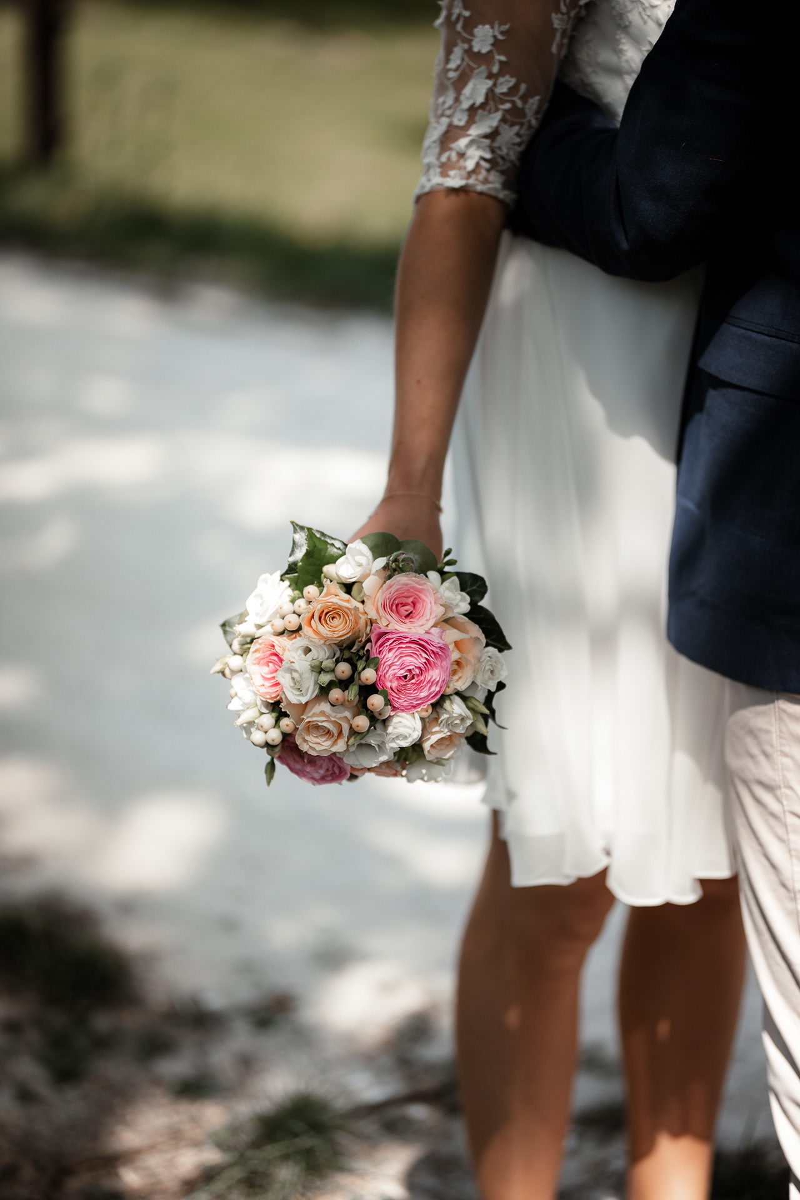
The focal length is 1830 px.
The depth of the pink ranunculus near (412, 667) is 4 ft.
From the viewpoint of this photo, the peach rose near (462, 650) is 5 ft away.
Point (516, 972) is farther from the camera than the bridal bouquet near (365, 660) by 1 ft.
